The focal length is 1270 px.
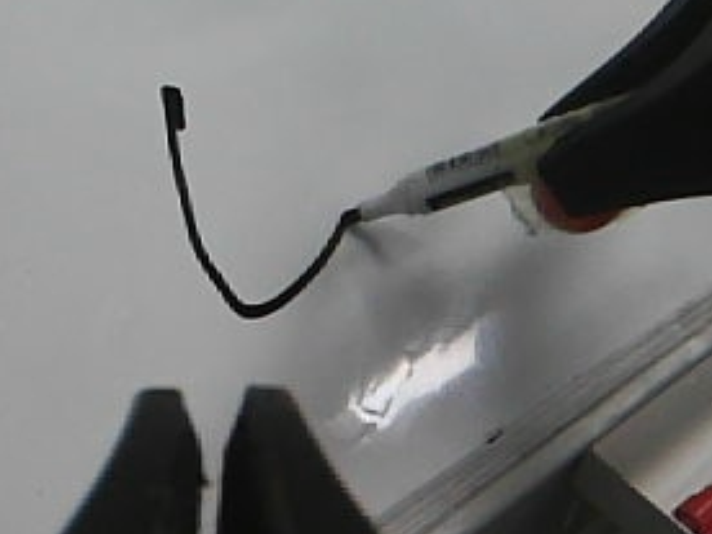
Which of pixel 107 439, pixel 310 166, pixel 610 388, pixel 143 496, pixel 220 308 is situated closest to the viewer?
pixel 143 496

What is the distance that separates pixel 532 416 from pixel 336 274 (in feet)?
0.284

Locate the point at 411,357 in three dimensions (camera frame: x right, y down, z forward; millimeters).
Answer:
(17, 27, 403)

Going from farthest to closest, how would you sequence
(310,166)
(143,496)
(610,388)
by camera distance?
(610,388), (310,166), (143,496)

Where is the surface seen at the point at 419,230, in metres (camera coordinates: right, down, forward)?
(0.020, -0.012, 0.420)

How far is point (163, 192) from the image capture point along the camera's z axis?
13.99 inches

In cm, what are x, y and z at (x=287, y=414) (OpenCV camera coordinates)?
(-0.6, 1.2, 10.9)

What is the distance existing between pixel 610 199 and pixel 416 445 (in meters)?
0.093

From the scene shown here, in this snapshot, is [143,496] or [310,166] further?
[310,166]

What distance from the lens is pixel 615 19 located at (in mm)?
527

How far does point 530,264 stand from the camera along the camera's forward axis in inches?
17.80

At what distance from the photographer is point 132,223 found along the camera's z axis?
345 mm

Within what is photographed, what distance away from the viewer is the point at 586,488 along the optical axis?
2.184 ft

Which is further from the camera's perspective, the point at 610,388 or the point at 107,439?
the point at 610,388

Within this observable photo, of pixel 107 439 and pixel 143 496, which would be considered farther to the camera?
pixel 107 439

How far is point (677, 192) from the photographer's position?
14.39 inches

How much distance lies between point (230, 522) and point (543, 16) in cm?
42.4

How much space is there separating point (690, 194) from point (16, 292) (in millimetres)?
186

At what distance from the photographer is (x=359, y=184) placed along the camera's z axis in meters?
0.409

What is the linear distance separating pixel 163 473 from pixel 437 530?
298 millimetres

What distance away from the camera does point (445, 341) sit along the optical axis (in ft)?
1.357

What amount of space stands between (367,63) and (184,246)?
11.0cm

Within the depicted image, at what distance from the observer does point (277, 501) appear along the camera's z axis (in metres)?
0.092
